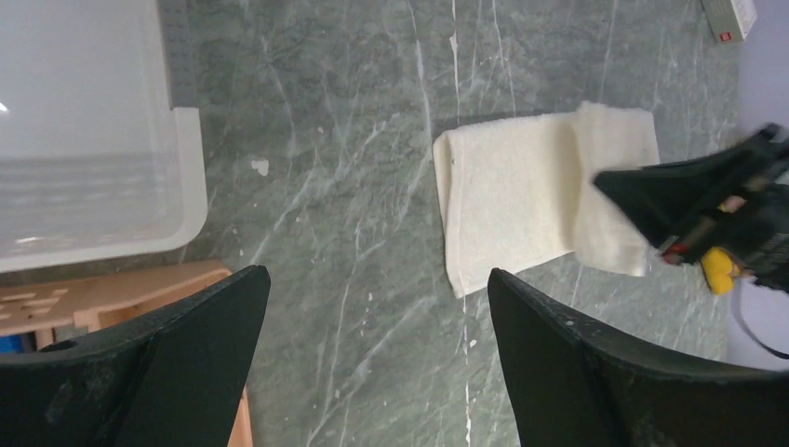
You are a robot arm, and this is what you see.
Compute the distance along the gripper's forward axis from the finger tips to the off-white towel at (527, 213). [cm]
19.8 cm.
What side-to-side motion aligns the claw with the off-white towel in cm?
Right: 14.5 cm.
